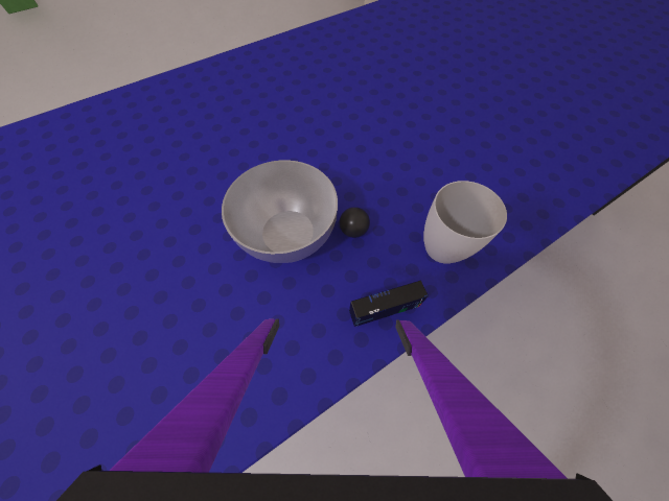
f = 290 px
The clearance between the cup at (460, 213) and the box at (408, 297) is 1.7 in.
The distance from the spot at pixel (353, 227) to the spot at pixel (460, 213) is 5.3 in.
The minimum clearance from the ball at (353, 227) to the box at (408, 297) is 3.3 in.
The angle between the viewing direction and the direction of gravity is 28°.
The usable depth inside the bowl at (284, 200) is 2.5 in.
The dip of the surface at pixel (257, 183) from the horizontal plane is 77°.
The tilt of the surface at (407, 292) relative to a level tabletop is 0°.
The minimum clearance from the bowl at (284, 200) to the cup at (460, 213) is 4.1 in.
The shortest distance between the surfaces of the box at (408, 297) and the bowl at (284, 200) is 2.8 in.
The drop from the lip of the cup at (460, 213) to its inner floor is 3.3 in.
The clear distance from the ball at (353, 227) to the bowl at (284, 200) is 0.4 in.
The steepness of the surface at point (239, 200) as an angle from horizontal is 75°.
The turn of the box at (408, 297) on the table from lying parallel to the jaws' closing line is 18°.
